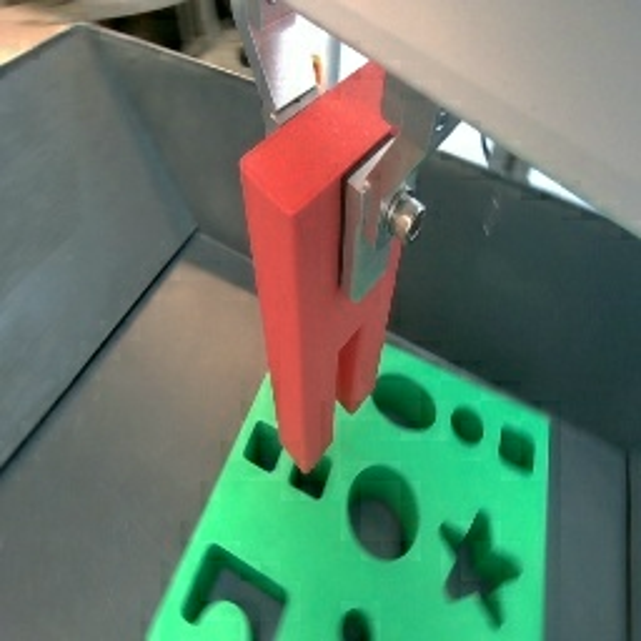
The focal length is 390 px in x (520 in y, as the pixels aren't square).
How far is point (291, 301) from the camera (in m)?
0.14
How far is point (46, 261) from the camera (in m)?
0.38
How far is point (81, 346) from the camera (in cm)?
38.9
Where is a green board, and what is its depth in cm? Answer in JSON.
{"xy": [426, 512], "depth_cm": 28.4}
